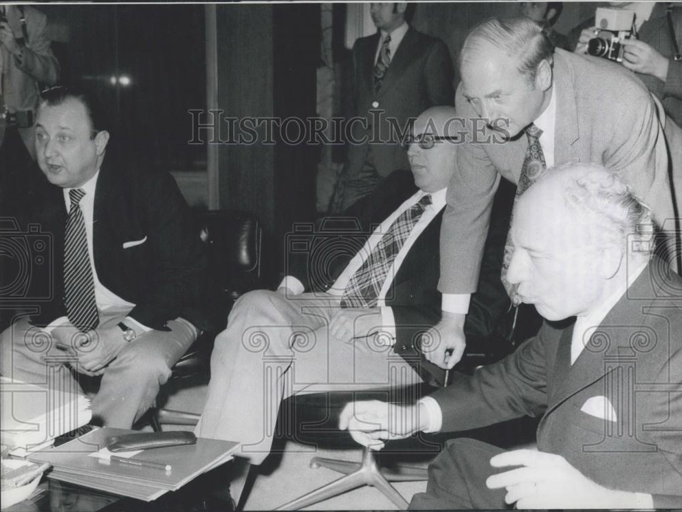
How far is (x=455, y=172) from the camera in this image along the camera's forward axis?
2.21 m

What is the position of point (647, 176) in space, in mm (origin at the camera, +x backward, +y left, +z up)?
(-1851, -841, 218)

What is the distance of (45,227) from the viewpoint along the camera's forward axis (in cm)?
227

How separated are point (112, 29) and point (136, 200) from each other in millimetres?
580

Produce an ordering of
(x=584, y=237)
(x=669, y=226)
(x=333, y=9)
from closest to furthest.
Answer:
1. (x=584, y=237)
2. (x=669, y=226)
3. (x=333, y=9)

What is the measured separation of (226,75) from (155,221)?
0.58m

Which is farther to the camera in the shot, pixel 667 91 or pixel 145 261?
pixel 145 261

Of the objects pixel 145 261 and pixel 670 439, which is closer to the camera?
pixel 670 439

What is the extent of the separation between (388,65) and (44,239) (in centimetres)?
130

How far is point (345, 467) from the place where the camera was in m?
2.42

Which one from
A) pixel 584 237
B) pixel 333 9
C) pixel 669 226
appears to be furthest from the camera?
pixel 333 9

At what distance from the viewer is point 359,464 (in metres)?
2.40

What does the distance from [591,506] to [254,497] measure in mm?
1238

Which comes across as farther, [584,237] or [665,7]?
[665,7]

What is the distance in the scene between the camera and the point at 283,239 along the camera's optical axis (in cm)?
246

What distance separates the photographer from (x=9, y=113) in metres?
2.20

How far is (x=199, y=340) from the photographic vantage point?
8.03 ft

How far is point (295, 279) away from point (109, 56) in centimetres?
99

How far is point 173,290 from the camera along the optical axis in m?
2.44

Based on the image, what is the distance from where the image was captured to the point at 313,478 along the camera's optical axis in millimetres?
2420

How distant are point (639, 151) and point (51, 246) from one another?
187 centimetres

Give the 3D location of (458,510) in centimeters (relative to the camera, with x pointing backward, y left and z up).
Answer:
(-141, -25, -53)

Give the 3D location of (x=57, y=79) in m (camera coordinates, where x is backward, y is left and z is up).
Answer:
(-2.24, 0.94, 0.59)
